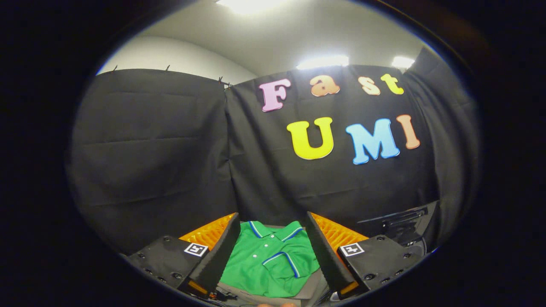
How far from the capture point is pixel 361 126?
80.4 centimetres

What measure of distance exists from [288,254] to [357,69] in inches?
58.08

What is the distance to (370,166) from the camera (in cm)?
76.1

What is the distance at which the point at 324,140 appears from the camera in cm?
89.7

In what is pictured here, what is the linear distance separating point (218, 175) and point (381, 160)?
110.8cm

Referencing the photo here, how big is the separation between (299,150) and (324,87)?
0.630 metres

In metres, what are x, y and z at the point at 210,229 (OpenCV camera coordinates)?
(-0.058, 0.070, 0.098)

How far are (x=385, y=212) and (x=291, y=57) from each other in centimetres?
287.0

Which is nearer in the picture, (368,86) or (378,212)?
(378,212)

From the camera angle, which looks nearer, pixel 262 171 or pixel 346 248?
pixel 346 248

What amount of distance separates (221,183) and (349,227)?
3.151 ft

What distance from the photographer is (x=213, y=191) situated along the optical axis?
0.837 m

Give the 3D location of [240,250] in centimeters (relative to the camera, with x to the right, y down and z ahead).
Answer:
(-8.9, 26.1, 26.9)

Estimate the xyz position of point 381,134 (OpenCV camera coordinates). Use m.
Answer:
(0.725, -0.192, 0.740)

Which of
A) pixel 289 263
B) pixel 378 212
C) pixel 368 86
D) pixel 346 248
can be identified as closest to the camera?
pixel 346 248

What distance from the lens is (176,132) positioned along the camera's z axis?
2.295ft

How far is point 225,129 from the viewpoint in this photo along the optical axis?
39.82 inches

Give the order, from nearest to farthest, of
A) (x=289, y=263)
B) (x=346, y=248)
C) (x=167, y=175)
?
(x=346, y=248)
(x=289, y=263)
(x=167, y=175)

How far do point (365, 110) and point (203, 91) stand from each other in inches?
50.62

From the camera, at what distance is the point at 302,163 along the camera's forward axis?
3.027ft

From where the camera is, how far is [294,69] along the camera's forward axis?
40.36 inches

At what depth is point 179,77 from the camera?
720 millimetres

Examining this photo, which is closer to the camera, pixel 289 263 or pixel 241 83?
pixel 289 263
